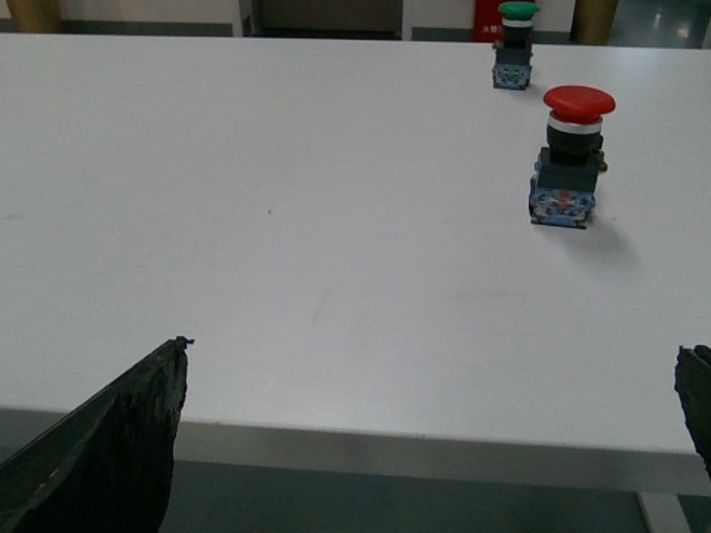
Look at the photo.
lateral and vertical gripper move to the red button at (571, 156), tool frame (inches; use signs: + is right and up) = (3.9, -2.3)
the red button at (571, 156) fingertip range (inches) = 9.9
